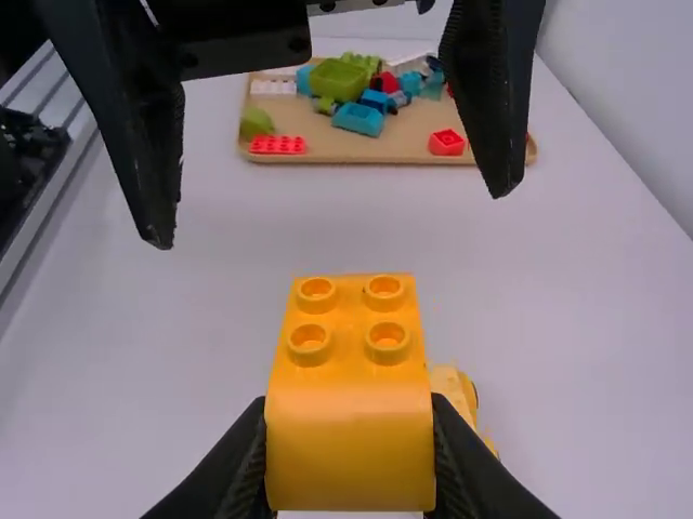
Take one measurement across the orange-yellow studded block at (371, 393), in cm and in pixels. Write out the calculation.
Actual size ≈ 3.1 cm
Edge pixels: (267, 393), (430, 393)
Size in the image = 430 - 267 = 163 px
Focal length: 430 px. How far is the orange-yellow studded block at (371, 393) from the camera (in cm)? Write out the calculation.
Distance from the camera = focal length × actual size / size in the image = 430 × 3.1 / 163 = 8.2 cm
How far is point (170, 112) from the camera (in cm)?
14.0
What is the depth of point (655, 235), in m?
0.460
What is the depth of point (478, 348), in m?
0.354
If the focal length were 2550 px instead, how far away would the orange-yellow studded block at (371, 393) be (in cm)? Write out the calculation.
Distance from the camera = focal length × actual size / size in the image = 2550 × 3.1 / 163 = 48.5 cm
